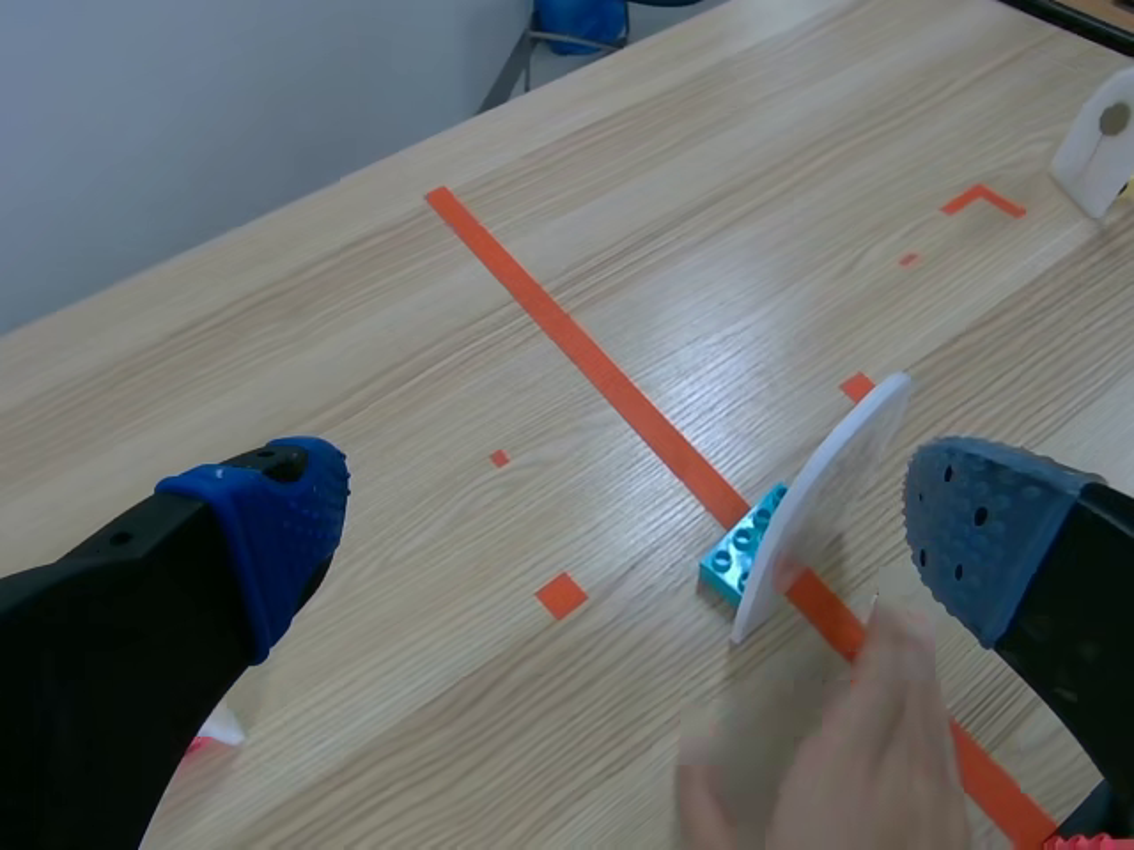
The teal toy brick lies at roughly 34.1 centimetres from the camera.
